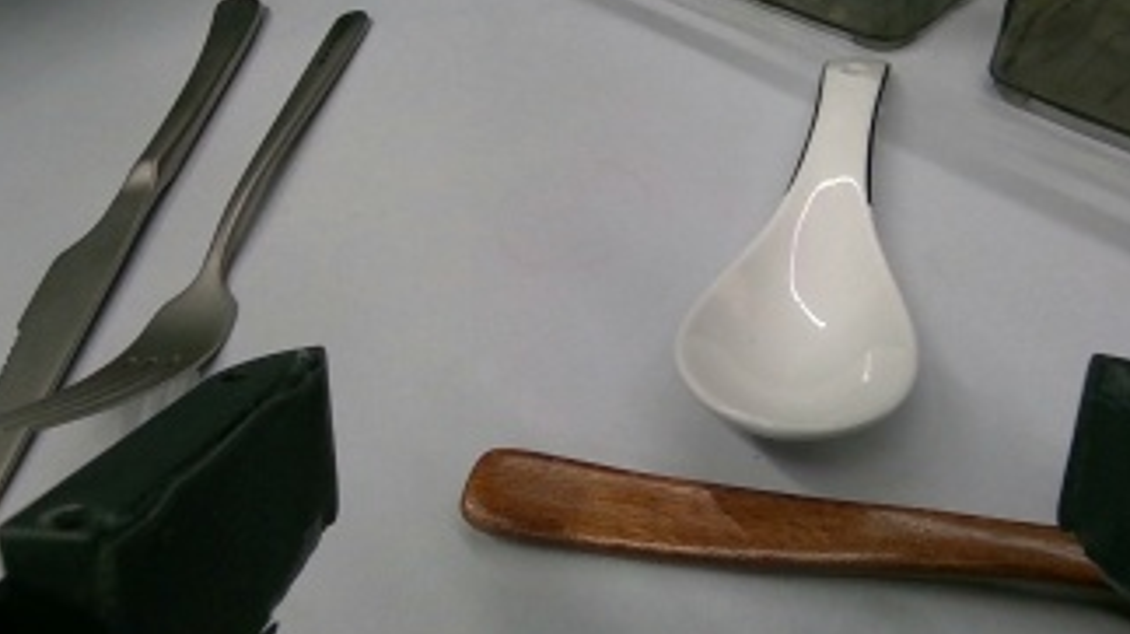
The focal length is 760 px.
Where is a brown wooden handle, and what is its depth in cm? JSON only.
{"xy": [540, 499], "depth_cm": 13.5}
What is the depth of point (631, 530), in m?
0.13
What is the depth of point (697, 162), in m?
0.20
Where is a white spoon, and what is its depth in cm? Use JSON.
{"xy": [795, 345], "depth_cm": 14.1}
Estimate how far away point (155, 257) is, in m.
0.20
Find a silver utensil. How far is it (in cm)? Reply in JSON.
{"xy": [183, 338], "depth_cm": 18.0}
